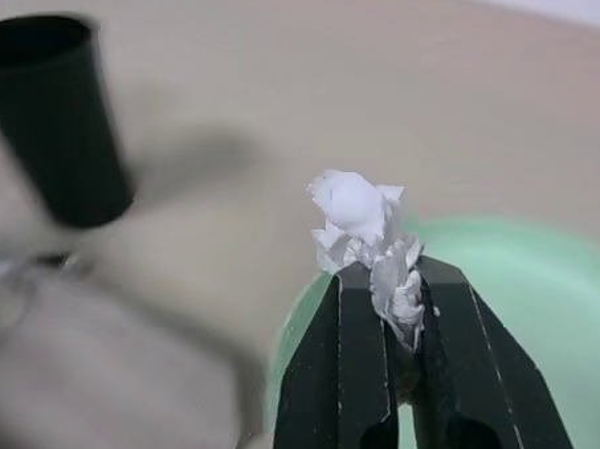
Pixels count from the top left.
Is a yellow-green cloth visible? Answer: nope
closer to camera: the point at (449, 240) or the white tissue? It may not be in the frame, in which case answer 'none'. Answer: the white tissue
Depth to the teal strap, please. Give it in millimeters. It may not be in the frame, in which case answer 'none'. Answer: none
